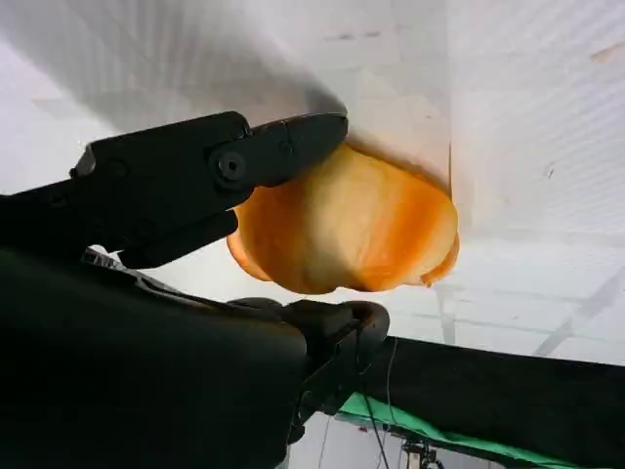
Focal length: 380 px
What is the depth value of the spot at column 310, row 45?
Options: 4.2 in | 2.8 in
4.2 in
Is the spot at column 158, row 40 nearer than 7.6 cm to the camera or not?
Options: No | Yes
No
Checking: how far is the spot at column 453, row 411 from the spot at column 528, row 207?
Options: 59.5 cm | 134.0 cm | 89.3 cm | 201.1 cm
59.5 cm
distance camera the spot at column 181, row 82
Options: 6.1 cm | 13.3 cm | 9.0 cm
13.3 cm
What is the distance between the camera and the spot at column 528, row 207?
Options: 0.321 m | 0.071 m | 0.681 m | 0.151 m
0.151 m
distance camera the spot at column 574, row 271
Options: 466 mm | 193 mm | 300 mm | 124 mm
193 mm
